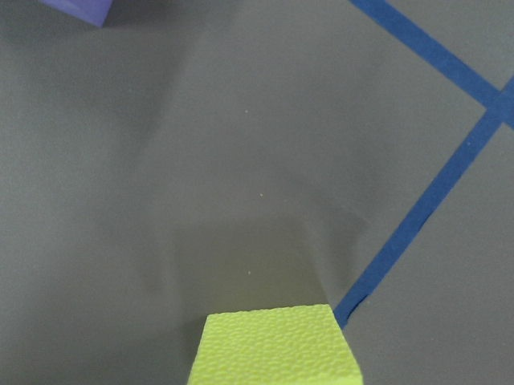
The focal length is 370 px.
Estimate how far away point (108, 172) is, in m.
0.177
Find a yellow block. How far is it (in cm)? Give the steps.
Position in the image: (295, 345)
Endpoints: (199, 344), (348, 344)
Size in pixels = 348 - 199 = 149 px
Actual size ≈ 6.0 cm
Distance from the camera = focal length · actual size / size in pixels = 370 · 6.0 / 149 = 14.9 cm
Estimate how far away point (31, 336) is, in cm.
18.6
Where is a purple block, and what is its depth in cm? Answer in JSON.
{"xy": [86, 12], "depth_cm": 15.4}
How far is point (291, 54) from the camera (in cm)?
17.1
